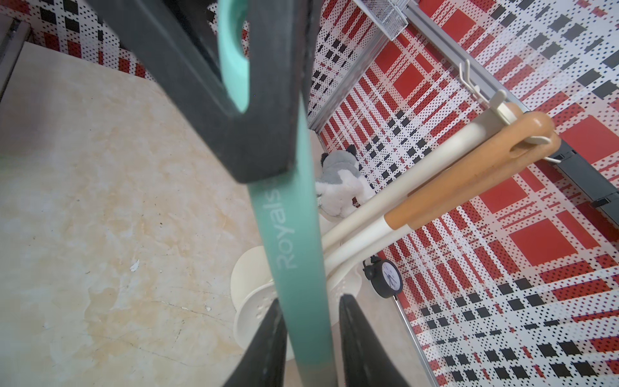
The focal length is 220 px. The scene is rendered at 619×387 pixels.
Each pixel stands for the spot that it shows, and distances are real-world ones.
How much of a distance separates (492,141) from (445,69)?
0.526m

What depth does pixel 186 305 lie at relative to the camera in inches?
12.68

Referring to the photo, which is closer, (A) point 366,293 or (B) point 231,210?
(B) point 231,210

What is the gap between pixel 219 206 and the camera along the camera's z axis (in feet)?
1.449

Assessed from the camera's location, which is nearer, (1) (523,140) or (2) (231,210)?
(1) (523,140)

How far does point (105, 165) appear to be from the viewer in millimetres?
360

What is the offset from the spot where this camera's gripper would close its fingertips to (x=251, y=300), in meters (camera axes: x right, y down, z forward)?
(-0.071, 0.068, 0.157)

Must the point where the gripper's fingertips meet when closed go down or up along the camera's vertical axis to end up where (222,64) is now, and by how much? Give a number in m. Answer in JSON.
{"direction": "up", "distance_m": 0.083}

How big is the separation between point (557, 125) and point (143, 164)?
0.779m

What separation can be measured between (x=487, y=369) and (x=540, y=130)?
59.7cm

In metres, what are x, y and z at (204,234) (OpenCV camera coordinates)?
(-0.194, 0.074, 0.393)

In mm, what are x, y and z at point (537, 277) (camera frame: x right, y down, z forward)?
(452, 163, 433)

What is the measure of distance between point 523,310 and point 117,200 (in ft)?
2.571

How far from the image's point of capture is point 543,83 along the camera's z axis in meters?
0.425

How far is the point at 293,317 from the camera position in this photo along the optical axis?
0.080 m

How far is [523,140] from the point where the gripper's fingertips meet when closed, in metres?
0.173

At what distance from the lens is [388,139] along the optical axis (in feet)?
2.255

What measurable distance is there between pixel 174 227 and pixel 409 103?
653 millimetres

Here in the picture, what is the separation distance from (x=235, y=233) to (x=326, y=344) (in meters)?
0.379

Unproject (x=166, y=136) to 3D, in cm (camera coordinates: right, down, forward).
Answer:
(-30.6, -10.6, 45.8)

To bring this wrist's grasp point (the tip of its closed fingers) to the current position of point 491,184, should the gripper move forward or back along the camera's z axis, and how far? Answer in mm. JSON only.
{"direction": "forward", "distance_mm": 84}

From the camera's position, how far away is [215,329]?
0.327 meters

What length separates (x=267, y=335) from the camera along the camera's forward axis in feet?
0.230

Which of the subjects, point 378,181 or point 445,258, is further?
point 378,181

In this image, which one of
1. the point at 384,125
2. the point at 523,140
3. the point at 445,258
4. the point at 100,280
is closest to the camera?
the point at 523,140

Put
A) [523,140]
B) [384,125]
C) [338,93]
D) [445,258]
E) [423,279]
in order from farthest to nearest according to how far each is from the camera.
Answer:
[338,93] > [384,125] > [423,279] > [445,258] > [523,140]

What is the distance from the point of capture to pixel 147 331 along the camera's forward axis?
28.3 cm
